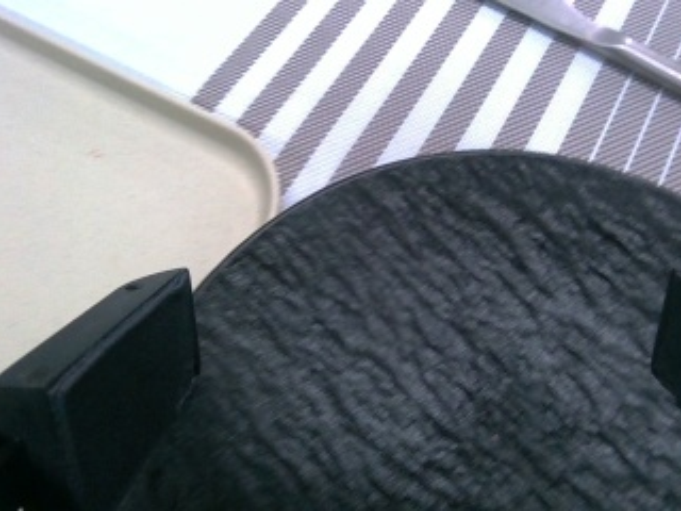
Comparing the surface at (54, 260) with the surface at (484, 484), the nearer to the camera is the surface at (484, 484).
Comparing the surface at (565, 297) with the surface at (528, 75), the nearer to the camera is the surface at (565, 297).
Comparing the surface at (524, 245) with the surface at (186, 126), the nearer to the camera is the surface at (524, 245).
Seen from the camera, the surface at (509, 433) lies at a depth of 0.124 m.
